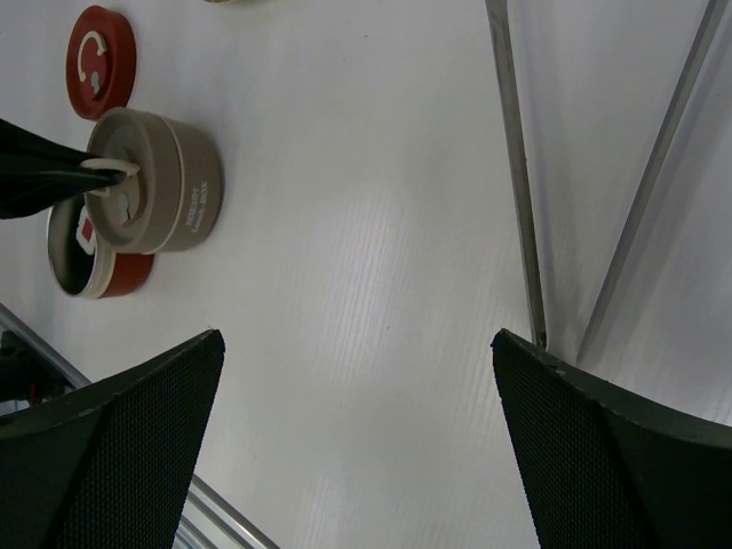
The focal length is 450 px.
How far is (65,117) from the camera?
544mm

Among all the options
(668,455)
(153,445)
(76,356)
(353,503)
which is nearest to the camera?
(668,455)

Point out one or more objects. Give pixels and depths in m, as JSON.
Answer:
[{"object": "red disc lid", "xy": [101, 46], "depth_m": 0.452}]

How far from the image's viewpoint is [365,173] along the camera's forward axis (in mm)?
294

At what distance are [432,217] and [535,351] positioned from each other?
157mm

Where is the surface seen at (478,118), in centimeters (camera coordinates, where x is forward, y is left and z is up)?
(24.9, -6.3, 8.9)

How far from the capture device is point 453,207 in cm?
25.9

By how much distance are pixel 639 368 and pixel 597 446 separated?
15.2cm

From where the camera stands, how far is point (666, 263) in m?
0.20

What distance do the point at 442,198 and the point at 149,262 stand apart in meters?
0.32

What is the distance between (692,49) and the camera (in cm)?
19.2

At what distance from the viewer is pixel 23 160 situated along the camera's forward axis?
302 mm

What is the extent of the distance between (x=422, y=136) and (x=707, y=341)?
0.18 meters

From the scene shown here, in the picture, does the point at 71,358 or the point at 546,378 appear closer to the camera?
the point at 546,378

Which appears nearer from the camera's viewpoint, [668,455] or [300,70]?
[668,455]

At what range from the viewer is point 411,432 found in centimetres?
28.2

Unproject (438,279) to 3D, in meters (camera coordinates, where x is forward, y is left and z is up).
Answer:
(0.267, -0.043, -0.001)

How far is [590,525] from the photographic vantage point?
0.280ft
